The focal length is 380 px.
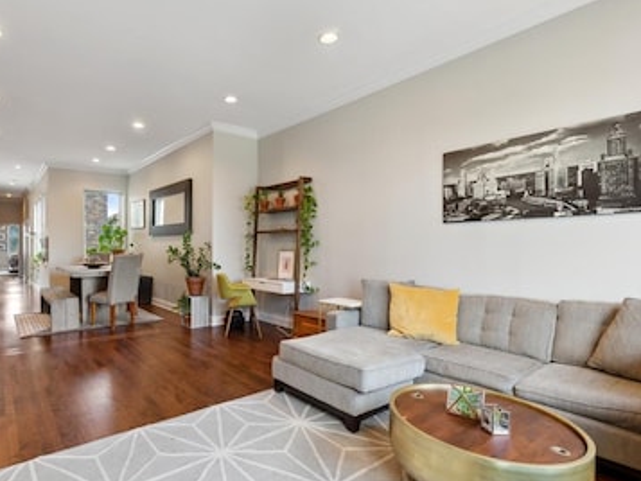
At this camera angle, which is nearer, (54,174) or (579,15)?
(579,15)

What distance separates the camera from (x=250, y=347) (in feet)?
14.1

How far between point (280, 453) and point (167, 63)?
336 cm

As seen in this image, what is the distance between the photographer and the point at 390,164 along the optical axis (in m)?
4.12

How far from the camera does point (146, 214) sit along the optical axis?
22.3ft

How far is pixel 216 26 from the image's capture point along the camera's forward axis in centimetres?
290

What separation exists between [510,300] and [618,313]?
59 cm

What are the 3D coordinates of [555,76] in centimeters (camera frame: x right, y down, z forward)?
(160, -118, 322)

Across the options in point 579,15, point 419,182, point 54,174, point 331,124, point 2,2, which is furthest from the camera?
point 54,174

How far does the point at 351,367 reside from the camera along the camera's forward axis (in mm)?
2508

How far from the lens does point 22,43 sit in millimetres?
2729

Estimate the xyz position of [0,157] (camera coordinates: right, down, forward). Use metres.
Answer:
(-5.99, -1.56, 5.94)

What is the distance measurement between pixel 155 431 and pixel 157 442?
0.42ft

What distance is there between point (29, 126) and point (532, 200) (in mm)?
5901

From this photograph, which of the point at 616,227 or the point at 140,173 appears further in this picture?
the point at 140,173

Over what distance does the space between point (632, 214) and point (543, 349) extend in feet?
3.35

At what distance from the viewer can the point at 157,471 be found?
6.02 feet

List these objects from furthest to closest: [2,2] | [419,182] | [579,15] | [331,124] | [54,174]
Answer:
[54,174] > [331,124] > [419,182] > [579,15] > [2,2]

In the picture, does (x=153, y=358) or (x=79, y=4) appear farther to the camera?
(x=153, y=358)

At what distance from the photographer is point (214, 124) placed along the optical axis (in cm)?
506

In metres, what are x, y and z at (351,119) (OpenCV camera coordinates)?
(0.24, -1.36, 4.49)

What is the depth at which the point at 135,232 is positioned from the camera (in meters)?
7.29

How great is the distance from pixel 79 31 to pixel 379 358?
335 centimetres
